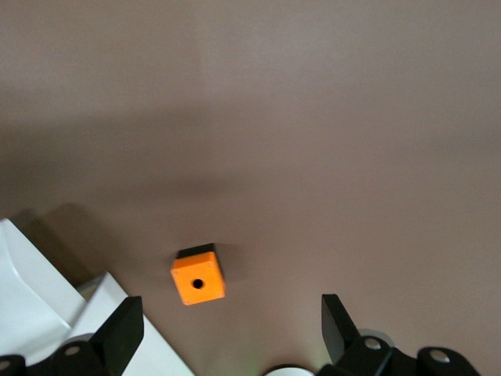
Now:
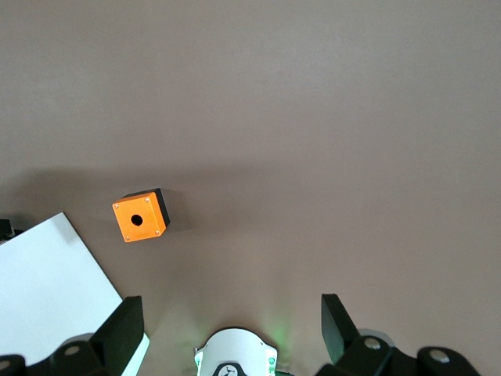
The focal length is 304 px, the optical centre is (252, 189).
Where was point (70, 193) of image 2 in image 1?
[116, 253]
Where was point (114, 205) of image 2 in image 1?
[174, 270]
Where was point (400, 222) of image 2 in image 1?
[452, 261]
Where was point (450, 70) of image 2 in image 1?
out of view
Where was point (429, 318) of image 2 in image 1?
[471, 343]
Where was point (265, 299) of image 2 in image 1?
[317, 338]
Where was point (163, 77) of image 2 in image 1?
[219, 131]
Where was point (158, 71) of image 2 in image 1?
[213, 126]
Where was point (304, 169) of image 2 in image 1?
[363, 218]
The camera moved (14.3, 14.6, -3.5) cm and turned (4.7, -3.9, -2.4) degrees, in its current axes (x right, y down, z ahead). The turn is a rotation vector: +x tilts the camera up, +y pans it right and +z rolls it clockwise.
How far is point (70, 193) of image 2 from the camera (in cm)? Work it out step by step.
In image 1: (116, 253)
Lens distortion: small
Without the rotation = (116, 253) rotated by (-4.7, 3.9, 2.4) degrees = (135, 272)
Shift in y = 272 - 193 = 79 px
Pixels from centre = 272 - 189 = 83 px
Depth = (focal length * move down - pixels from centre * move ahead) / shift = (304 * 14.6 - 83 * (-3.5)) / 79 = (4438.4 - (-290.5)) / 79 = 4728.9 / 79 = 59.9 cm
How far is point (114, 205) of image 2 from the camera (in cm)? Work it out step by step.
In image 1: (174, 270)
Lens distortion: small
Without the rotation = (174, 270) rotated by (-4.7, 3.9, 2.4) degrees = (190, 293)
Shift in y = 293 - 205 = 88 px
Pixels from centre = 293 - 189 = 104 px
Depth = (focal length * move down - pixels from centre * move ahead) / shift = (304 * 14.6 - 104 * (-3.5)) / 88 = (4438.4 - (-364)) / 88 = 4802.4 / 88 = 54.6 cm
